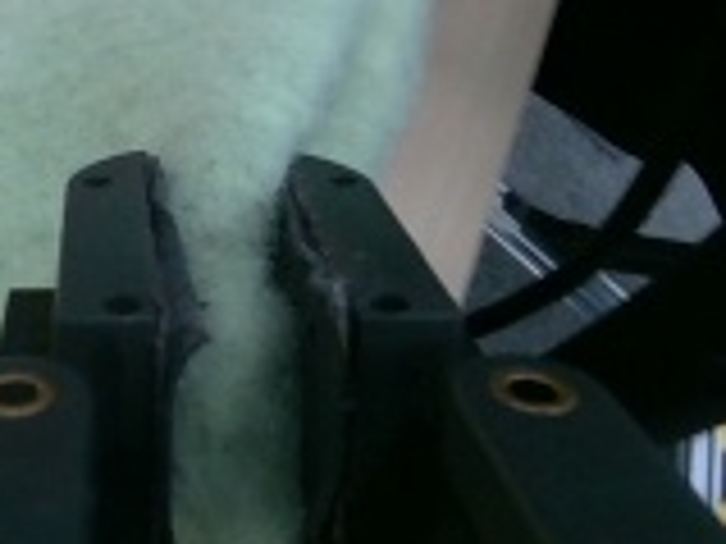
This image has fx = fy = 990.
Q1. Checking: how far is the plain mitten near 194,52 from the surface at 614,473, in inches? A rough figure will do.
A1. 3in

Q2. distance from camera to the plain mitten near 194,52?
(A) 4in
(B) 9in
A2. A

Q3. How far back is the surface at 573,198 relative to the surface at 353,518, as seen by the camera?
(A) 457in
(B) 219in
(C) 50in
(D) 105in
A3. C

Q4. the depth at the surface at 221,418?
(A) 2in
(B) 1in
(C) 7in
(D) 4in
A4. D

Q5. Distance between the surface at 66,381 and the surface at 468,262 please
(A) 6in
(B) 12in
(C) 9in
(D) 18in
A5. A

